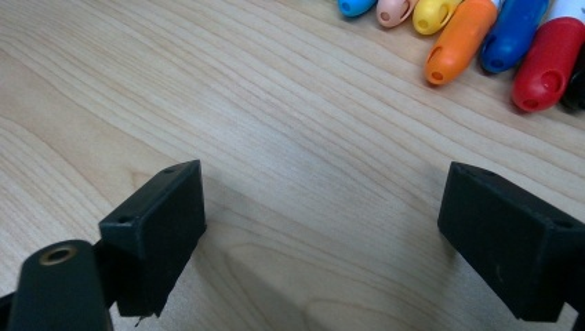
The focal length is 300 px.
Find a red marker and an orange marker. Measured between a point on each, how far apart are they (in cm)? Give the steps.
Red marker: at (542, 75), depth ≈ 11.1 cm
Orange marker: at (455, 47), depth ≈ 11.8 cm
Difference in the image plane ≈ 3.2 cm
Depth difference = 11.8 − 11.1 = 0.7 cm
Straight-line distance = √(difference in the image plane² + depth difference²) = √(3.2² + 0.7²) = 3.3 cm
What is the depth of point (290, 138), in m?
0.117
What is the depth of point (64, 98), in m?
0.128
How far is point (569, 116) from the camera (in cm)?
12.1
